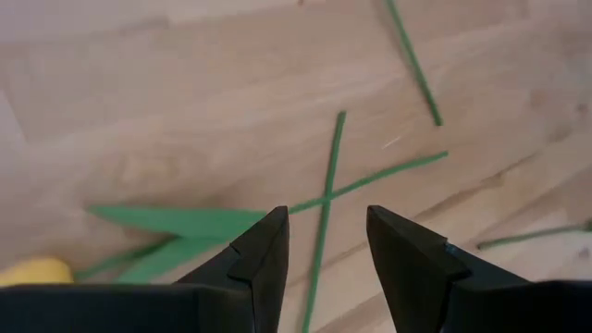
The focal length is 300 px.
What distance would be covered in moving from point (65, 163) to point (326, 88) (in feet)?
0.57

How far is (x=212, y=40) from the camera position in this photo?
7.56 inches

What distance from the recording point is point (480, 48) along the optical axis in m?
0.29

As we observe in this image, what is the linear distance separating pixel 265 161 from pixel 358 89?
0.310 ft

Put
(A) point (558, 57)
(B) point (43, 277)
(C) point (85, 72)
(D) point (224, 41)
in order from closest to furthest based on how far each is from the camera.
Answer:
(B) point (43, 277) < (C) point (85, 72) < (D) point (224, 41) < (A) point (558, 57)

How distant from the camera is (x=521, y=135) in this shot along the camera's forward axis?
1.045ft

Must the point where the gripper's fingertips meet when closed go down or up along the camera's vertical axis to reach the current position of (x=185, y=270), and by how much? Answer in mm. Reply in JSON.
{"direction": "down", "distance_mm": 46}

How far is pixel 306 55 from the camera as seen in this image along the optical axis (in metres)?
0.22

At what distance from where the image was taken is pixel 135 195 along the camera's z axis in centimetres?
18.0

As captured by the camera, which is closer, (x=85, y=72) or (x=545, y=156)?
(x=85, y=72)

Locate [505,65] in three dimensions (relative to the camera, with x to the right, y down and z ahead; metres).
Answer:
(0.211, -0.106, 0.302)

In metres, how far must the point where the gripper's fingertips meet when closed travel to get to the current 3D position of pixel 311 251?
0.13

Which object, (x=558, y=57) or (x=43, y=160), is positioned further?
(x=558, y=57)

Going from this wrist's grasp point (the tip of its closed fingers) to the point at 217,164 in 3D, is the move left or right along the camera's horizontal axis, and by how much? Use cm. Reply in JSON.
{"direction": "left", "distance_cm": 6.3}

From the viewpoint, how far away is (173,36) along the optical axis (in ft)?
0.60

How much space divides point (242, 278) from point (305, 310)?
7.60 inches

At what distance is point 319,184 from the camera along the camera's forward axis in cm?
22.8

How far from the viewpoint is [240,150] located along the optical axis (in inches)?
8.00

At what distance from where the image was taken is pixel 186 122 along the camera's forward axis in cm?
18.9

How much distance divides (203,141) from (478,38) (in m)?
0.27

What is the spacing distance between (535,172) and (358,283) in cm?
24.8

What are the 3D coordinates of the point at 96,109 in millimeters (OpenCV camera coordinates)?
(-116, -34, 170)

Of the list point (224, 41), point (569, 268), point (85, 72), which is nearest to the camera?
point (85, 72)

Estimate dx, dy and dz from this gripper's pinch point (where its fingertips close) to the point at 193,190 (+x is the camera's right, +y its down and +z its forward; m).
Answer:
(-0.078, -0.006, 0.084)

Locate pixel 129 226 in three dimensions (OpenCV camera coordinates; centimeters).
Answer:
(-10.2, 3.4, 18.0)

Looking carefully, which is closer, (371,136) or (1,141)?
(1,141)
